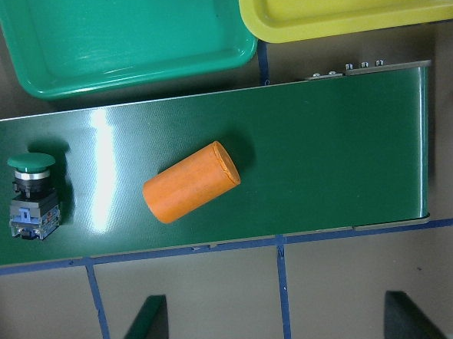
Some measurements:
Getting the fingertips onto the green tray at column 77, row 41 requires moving 7.6 inches left, 6.8 inches up and 9.4 inches forward.
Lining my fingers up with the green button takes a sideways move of 8.3 inches left.
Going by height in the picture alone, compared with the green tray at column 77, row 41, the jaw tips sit lower.
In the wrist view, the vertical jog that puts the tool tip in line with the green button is 1.9 inches up.
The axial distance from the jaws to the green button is 6.9 inches.
